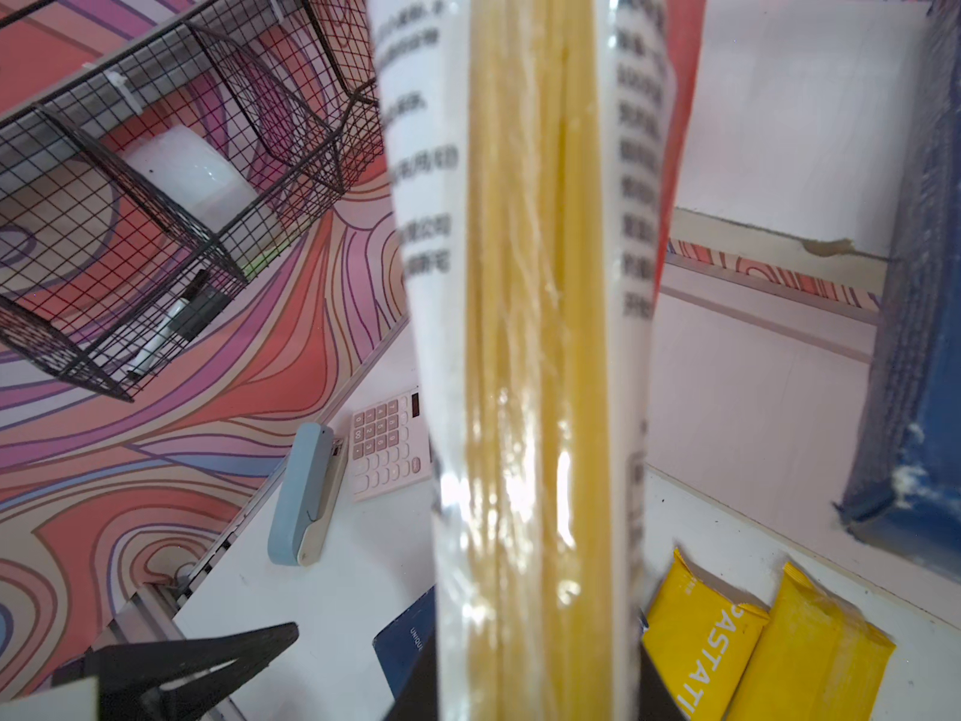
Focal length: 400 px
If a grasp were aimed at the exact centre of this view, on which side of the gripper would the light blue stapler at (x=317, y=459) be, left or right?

left

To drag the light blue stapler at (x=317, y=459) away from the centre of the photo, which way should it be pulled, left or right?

left

